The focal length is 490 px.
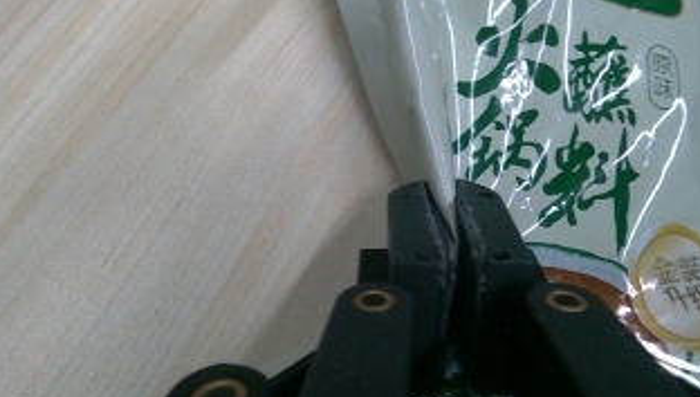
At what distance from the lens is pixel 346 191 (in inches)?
4.63

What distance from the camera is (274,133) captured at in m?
0.122

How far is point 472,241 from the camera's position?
0.262 ft

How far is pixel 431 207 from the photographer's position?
0.092 metres

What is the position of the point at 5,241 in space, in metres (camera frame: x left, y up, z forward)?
(0.073, -0.009, 0.110)

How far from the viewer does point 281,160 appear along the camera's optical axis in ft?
0.392

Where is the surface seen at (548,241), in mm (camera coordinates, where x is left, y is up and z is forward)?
(-40, -9, 94)

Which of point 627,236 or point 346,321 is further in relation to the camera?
point 627,236

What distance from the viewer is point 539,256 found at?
0.093 meters

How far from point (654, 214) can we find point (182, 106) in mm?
111

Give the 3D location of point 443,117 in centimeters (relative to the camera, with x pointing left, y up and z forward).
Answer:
(-1.9, 1.6, 9.6)

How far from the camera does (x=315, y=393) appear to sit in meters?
0.054

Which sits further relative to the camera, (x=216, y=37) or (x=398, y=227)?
(x=216, y=37)

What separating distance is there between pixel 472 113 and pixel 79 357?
0.310 feet

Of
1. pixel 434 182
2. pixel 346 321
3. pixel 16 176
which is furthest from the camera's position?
pixel 16 176

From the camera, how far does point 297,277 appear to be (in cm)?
11.1

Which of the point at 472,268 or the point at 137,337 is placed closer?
the point at 472,268

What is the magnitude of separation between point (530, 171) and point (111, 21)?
110 mm

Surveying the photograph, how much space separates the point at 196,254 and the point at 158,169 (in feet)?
0.074

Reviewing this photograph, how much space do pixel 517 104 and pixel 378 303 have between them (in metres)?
0.055

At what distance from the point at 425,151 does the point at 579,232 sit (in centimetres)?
3.6

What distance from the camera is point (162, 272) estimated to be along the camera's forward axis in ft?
0.360

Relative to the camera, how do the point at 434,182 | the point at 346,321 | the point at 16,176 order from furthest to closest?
the point at 16,176, the point at 434,182, the point at 346,321
